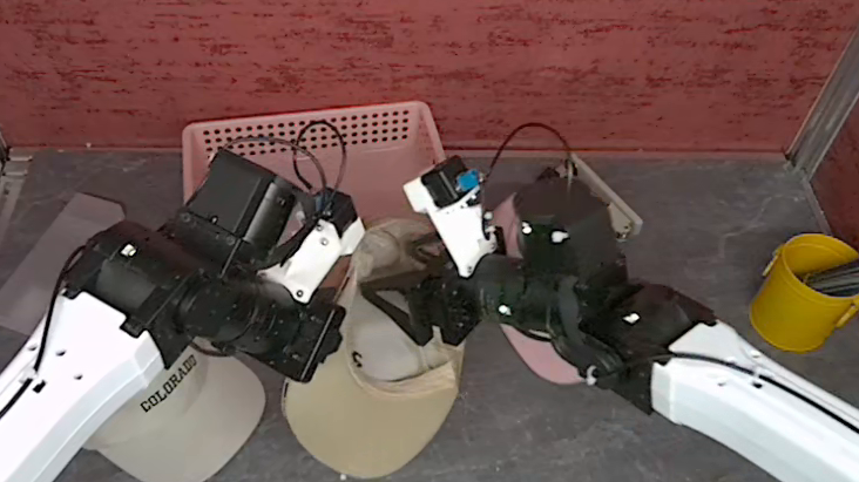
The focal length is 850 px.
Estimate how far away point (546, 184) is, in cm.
64.9
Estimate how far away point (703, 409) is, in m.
0.553
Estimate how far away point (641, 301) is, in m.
0.613
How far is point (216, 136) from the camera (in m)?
1.173
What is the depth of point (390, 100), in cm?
118.1
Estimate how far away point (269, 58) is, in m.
1.134
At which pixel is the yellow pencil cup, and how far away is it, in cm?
(796, 314), 97.4 cm
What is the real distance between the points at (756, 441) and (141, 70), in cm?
90.8
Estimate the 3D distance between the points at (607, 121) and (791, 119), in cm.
26.3
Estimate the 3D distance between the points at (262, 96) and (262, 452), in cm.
49.9
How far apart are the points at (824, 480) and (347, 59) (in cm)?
80.5
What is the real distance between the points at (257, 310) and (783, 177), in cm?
92.7
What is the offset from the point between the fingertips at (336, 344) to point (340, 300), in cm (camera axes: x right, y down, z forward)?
0.5, -3.9, -1.4
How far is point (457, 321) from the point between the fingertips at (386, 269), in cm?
10.7
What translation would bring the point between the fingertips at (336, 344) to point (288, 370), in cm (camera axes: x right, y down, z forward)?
-3.4, 0.6, -10.2
